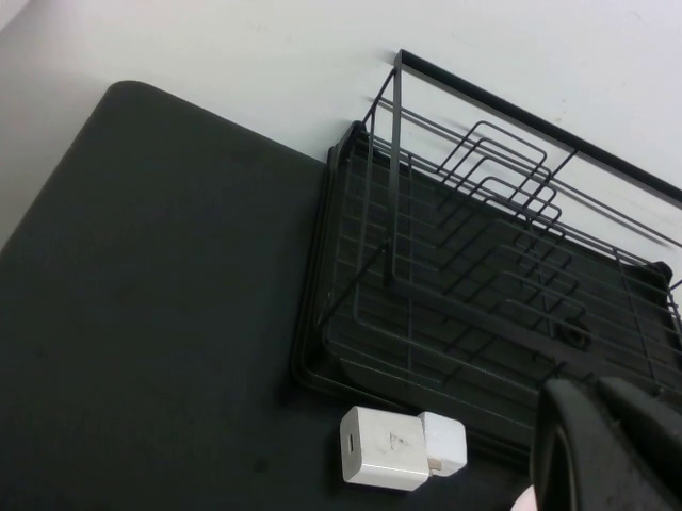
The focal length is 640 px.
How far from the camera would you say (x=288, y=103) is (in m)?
0.72

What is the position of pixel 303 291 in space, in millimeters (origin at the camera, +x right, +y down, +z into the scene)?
(-30, 24, 570)

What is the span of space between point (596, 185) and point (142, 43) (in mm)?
528

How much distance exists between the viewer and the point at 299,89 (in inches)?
27.93

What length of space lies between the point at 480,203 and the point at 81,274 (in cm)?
47.1

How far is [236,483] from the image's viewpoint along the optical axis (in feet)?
1.38

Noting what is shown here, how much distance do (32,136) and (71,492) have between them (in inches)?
21.22

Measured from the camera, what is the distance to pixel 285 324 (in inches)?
21.04

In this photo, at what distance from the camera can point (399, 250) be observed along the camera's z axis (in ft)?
2.12

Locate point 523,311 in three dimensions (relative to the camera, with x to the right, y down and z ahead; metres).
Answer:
(0.196, 0.050, 0.678)

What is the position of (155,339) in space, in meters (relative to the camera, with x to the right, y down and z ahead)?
(-0.132, 0.054, 0.467)

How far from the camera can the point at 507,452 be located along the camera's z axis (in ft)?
1.76

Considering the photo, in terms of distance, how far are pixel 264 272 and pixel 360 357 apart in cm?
11.8

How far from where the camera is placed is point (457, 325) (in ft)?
2.01

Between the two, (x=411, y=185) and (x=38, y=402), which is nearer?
(x=38, y=402)

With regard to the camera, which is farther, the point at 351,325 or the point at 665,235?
the point at 665,235

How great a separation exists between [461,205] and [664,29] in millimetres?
261

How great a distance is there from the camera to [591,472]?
0.08 metres

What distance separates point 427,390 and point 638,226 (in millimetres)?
422

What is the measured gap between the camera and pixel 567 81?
658 millimetres

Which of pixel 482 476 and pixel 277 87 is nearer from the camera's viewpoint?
pixel 482 476
